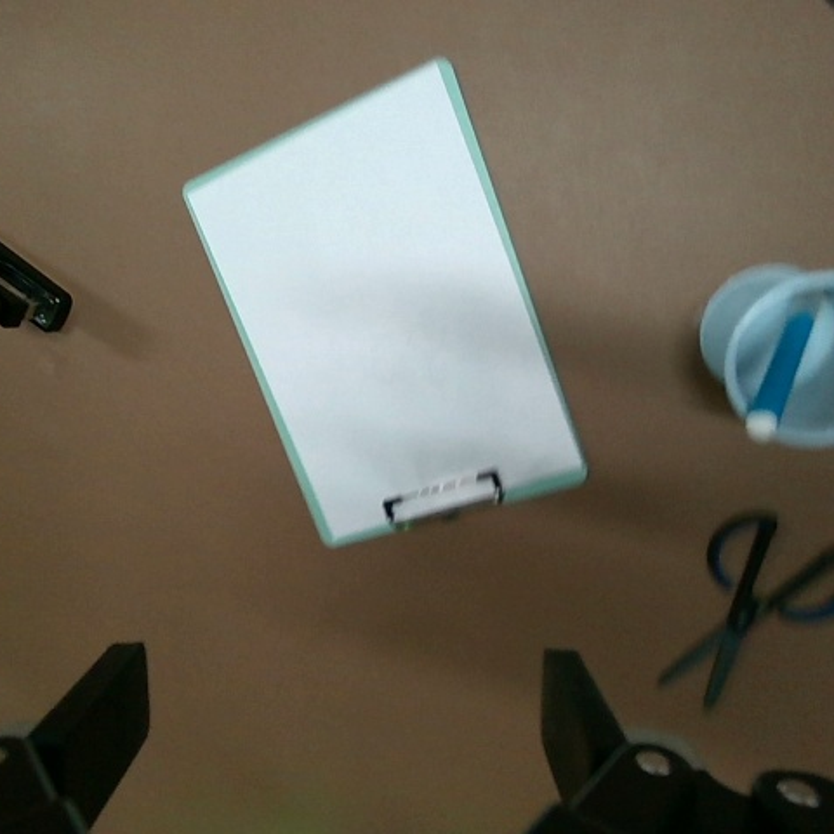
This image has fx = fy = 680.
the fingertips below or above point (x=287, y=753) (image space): Above.
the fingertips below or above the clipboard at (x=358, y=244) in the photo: Below.
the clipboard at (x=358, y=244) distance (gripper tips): 376 mm.
